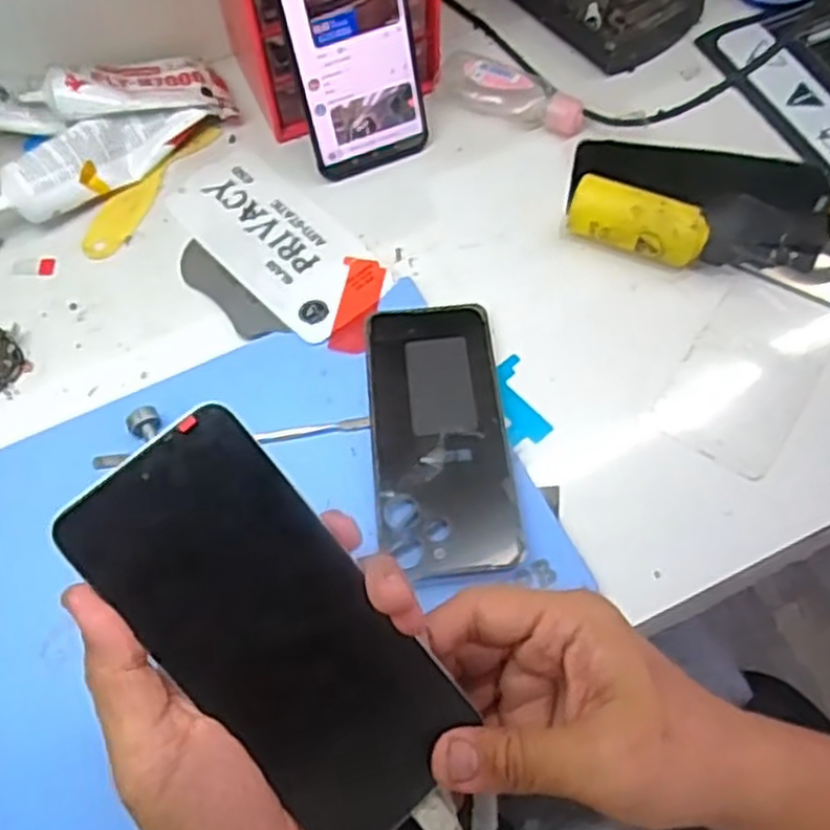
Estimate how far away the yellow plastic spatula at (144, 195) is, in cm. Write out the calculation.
Endpoints: (203, 124), (87, 257)
Real size ≈ 11.8 cm
Size in pixels = √((203 - 87)² + (257 - 124)²) = 176 px
Focal length ≈ 810 px
Depth = focal length × real size / size in pixels = 810 × 11.8 / 176 = 54.3 cm
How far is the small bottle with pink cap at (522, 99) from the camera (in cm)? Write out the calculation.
Endpoints: (443, 73), (583, 114)
Real size ≈ 10.1 cm
Size in pixels = √((583 - 443)² + (114 - 73)²) = 146 px
Depth = focal length × real size / size in pixels = 810 × 10.1 / 146 = 56.0 cm
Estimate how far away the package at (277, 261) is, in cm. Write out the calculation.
Endpoints: (199, 169), (356, 318)
Real size ≈ 13.7 cm
Size in pixels = √((356 - 199)² + (318 - 169)²) = 216 px
Depth = focal length × real size / size in pixels = 810 × 13.7 / 216 = 51.4 cm
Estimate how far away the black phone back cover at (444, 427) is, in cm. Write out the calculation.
Endpoints: (421, 308), (456, 575)
Real size ≈ 14.7 cm
Size in pixels = √((456 - 421)² + (575 - 308)²) = 269 px
Depth = focal length × real size / size in pixels = 810 × 14.7 / 269 = 44.3 cm
